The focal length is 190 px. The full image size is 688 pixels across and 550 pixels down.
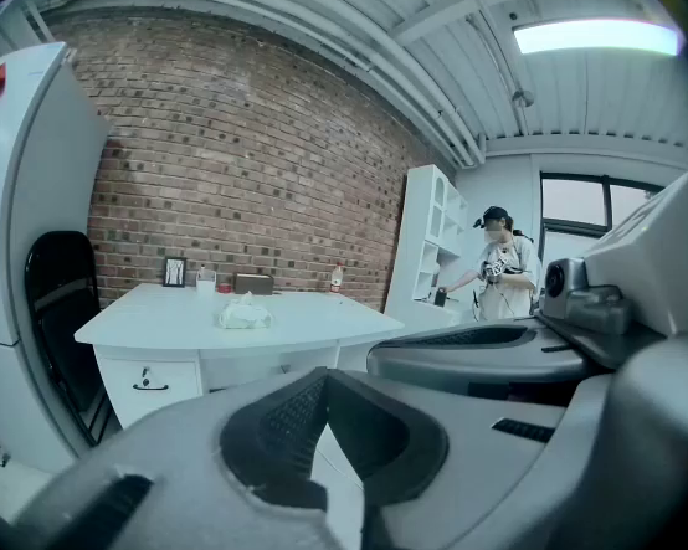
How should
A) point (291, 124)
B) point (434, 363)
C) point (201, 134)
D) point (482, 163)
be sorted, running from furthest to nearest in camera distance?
point (482, 163)
point (291, 124)
point (201, 134)
point (434, 363)

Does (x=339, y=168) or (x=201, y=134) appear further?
(x=339, y=168)

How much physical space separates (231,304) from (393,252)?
4.701ft

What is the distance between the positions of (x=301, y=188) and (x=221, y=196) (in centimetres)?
46.5

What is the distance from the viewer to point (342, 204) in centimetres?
126.0

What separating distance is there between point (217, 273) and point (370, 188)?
4.021ft

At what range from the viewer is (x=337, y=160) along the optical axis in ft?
3.853

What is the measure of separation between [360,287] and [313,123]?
1.236 metres

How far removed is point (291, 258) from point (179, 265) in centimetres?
62.1

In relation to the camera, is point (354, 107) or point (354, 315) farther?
point (354, 107)

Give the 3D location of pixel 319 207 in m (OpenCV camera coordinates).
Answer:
(-0.152, -0.435, 1.165)

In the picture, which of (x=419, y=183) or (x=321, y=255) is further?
(x=419, y=183)

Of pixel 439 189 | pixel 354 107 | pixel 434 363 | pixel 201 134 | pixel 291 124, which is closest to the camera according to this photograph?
pixel 434 363

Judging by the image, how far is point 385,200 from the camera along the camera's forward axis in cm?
151.0

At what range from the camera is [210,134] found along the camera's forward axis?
69.2 centimetres

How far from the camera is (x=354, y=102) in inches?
45.78

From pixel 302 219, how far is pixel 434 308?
1.107 m

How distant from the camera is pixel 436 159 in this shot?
193.6 centimetres

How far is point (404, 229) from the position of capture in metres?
1.557

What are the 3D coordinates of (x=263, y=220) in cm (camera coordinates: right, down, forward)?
(-44.5, -31.0, 97.0)

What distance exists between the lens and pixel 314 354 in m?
0.855

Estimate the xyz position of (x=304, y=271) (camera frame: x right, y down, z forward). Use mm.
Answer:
(-251, -24, 1184)

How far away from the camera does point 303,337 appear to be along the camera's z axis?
1.917 feet
